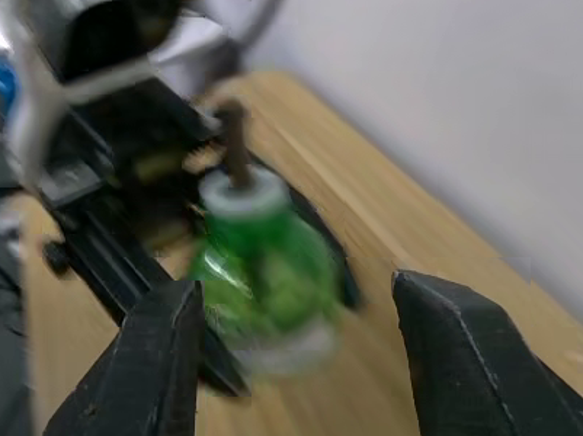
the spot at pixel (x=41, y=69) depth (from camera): 17 cm
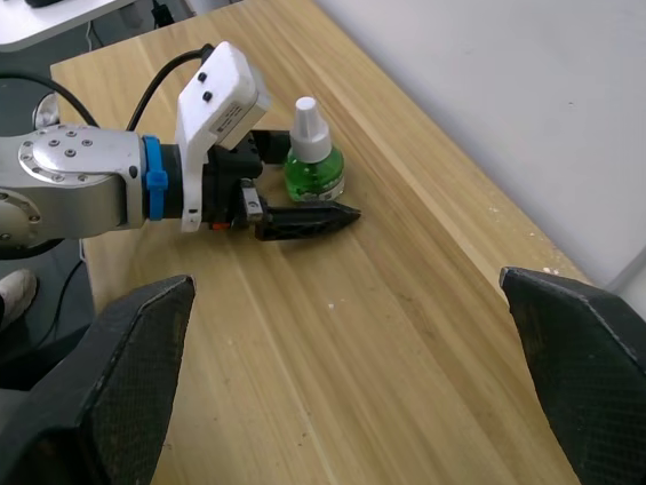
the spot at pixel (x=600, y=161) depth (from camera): 27 cm
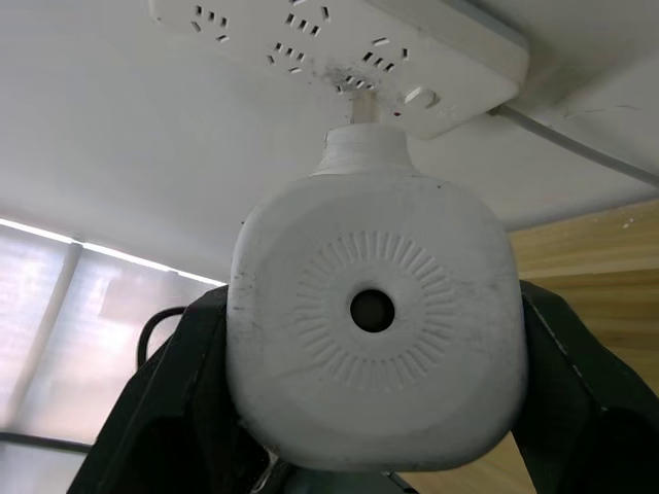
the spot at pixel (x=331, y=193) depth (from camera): 8 cm
